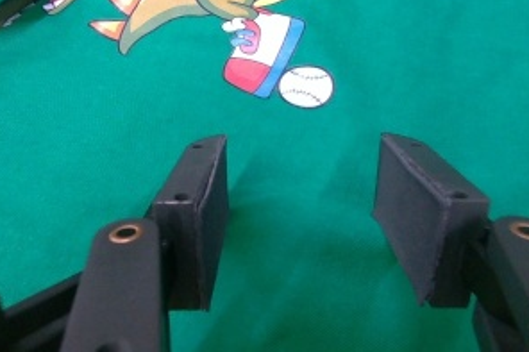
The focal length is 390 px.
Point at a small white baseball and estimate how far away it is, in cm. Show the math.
Pixel: (306, 83)
Endpoints: (279, 87), (333, 87)
Size in pixels = 333 - 279 = 54 px
Physical size: about 1.8 cm
Depth = focal length * physical size / size in pixels = 390 * 1.8 / 54 = 13.0 cm
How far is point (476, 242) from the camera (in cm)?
6.9
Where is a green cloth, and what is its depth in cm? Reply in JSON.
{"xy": [479, 36], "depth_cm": 14.9}
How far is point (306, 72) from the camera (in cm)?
13.7
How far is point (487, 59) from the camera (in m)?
0.142
